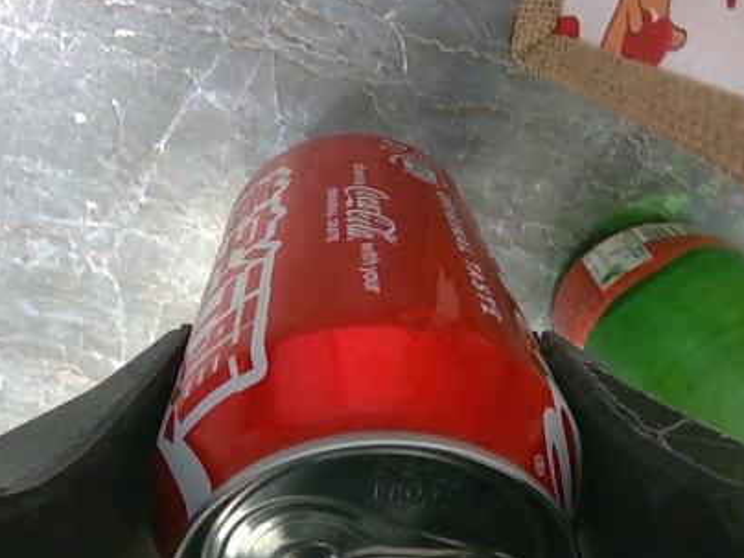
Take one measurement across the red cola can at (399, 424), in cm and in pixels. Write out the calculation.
Physical span ~ 5.9 cm
Opposite edges: (162, 424), (573, 424)
Span in pixels = 573 - 162 = 411 px
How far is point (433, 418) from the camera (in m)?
0.087
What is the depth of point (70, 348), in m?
0.233
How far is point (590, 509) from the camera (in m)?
0.113
